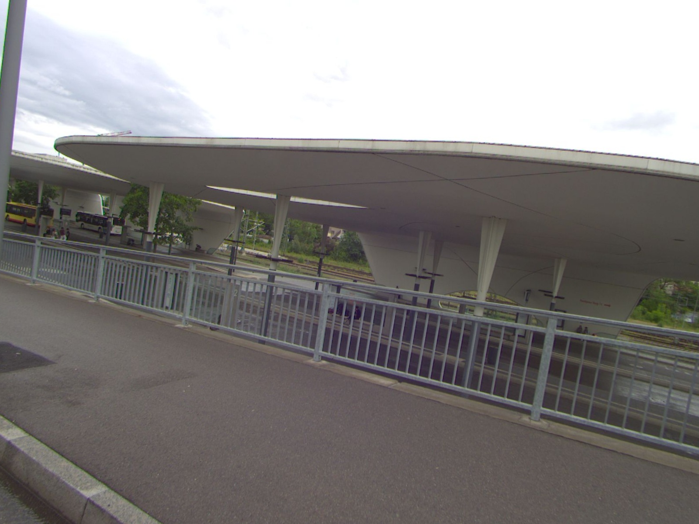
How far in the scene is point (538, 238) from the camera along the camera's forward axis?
1871 centimetres

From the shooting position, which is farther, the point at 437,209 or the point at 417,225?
the point at 417,225

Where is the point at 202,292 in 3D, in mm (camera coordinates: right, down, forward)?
(-2160, 433, 6328)

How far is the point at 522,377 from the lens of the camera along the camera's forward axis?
21627 millimetres

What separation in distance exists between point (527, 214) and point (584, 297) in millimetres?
32565

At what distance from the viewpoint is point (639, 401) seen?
21082 millimetres

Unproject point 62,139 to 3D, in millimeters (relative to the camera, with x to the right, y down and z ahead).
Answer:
(-12886, -5282, 19682)

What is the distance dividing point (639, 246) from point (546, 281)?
27.4 metres

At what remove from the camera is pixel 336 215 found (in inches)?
1155

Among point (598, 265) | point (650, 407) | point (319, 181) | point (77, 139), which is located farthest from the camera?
point (598, 265)

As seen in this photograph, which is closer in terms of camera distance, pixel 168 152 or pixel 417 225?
pixel 168 152

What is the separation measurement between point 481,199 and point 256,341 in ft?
44.1

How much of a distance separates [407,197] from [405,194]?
0.31m

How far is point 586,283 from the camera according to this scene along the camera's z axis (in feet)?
130

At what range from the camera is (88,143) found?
59.2 ft

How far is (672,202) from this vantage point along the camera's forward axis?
950cm

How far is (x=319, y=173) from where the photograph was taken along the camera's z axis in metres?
13.3

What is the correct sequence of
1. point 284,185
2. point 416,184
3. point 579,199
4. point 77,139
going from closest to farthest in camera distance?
point 579,199 → point 416,184 → point 284,185 → point 77,139

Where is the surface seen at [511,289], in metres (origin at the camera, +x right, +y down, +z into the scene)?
(16.36, 2.65, 43.17)

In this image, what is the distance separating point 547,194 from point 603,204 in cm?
131

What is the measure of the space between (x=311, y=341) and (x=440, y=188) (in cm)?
1378

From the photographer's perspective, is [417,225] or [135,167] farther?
[417,225]

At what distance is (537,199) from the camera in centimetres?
1083
